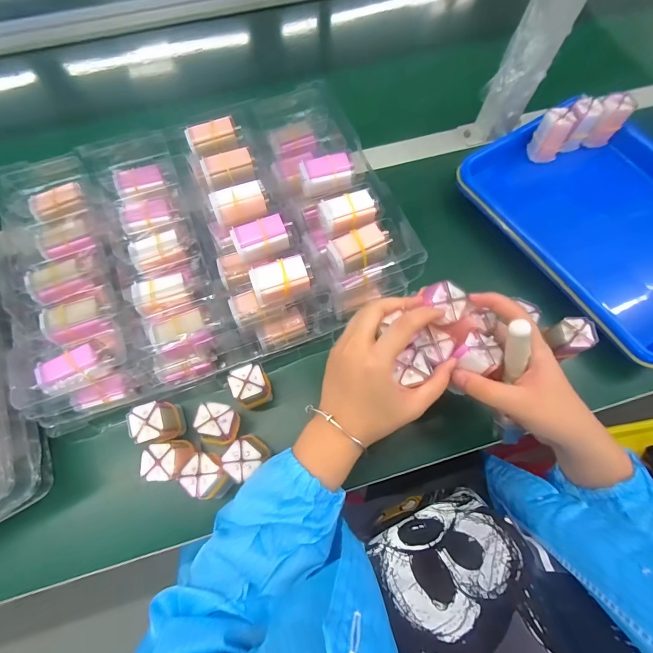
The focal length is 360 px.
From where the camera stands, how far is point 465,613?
0.209m

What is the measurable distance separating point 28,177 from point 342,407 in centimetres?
46.0

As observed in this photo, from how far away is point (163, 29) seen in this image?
6.358ft

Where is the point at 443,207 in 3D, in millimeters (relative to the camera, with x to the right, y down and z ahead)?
(175, -176, 535)

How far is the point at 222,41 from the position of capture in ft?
7.007

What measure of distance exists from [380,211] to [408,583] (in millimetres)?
333

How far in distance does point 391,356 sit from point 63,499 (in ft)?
1.547

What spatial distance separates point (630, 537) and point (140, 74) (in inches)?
106.78

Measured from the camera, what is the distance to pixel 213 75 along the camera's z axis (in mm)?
2269

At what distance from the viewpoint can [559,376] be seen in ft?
0.992

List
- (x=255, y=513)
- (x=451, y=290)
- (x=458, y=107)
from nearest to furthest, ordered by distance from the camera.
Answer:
(x=255, y=513) → (x=451, y=290) → (x=458, y=107)

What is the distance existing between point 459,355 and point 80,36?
252.7cm

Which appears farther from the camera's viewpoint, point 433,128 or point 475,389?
point 433,128

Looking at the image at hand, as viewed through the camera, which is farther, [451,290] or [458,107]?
[458,107]

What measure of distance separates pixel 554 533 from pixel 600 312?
0.277 meters

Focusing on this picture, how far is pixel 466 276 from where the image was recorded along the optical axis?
53.9 centimetres

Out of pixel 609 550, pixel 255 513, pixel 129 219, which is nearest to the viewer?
pixel 609 550

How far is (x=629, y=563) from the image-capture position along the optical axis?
20.0 cm

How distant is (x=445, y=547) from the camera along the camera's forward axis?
26.0cm

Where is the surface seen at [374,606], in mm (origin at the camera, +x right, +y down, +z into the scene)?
(27, 154, 199)

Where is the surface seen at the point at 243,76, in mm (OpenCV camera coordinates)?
(-527, -1597, 2292)

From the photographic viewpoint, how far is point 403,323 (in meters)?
0.281

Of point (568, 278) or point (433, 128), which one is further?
point (433, 128)
